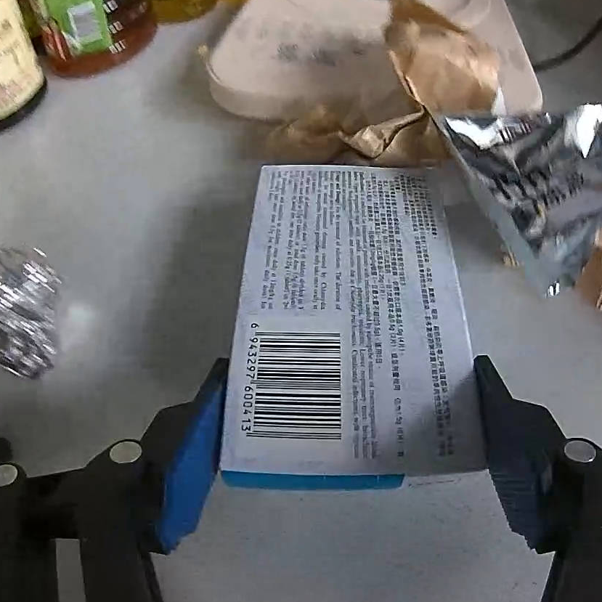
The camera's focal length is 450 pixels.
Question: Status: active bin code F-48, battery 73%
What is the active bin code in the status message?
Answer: F-48

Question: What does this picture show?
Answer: A gripper is around a printed box over a grey surface, with bottles, crumpled brown paper and shiny silver items nearby.

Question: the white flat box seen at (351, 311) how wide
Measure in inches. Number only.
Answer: 2.4

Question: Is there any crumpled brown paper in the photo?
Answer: Yes, there is.

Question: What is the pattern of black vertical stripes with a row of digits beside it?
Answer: It is a barcode.

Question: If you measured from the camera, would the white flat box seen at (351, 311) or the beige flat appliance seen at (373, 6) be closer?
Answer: white flat box

